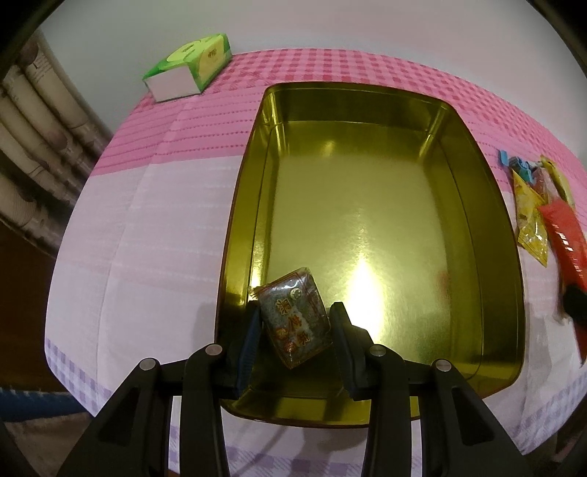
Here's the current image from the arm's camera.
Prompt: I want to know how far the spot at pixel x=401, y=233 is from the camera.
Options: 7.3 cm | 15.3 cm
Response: 15.3 cm

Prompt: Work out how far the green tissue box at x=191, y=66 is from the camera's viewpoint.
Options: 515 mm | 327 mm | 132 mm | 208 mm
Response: 208 mm

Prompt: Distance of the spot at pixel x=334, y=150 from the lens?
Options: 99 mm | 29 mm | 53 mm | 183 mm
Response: 183 mm

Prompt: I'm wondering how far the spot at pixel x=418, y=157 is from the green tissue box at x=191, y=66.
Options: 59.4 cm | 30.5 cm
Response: 30.5 cm

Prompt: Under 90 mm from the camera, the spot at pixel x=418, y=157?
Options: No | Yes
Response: No

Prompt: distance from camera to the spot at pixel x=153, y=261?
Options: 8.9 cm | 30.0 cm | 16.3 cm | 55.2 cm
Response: 16.3 cm

